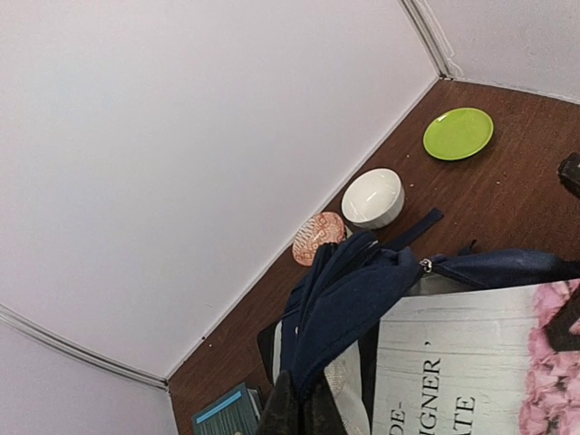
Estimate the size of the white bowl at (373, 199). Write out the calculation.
True span ≈ 11.6 cm
Edge pixels: (352, 222), (398, 176)
Apparent span = √((398 − 352)² + (222 − 176)²) = 65 px
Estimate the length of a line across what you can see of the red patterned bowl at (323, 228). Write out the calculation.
True span ≈ 11.8 cm
Edge pixels: (293, 255), (340, 218)
Apparent span = √((340 − 293)² + (255 − 218)²) = 60 px
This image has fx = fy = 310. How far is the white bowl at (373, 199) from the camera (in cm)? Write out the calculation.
Distance = focal length × true span ÷ apparent span = 310 × 11.6 ÷ 65 = 55.3 cm
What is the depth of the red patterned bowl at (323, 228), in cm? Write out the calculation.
Distance = focal length × true span ÷ apparent span = 310 × 11.8 ÷ 60 = 61.0 cm
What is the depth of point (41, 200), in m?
0.457
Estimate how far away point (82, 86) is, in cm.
41.8
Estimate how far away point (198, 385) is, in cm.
64.1
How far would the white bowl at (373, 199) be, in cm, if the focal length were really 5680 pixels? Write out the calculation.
Distance = focal length × true span ÷ apparent span = 5680 × 11.6 ÷ 65 = 1013.7 cm
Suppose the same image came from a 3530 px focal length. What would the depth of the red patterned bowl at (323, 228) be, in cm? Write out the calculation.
Distance = focal length × true span ÷ apparent span = 3530 × 11.8 ÷ 60 = 694.2 cm
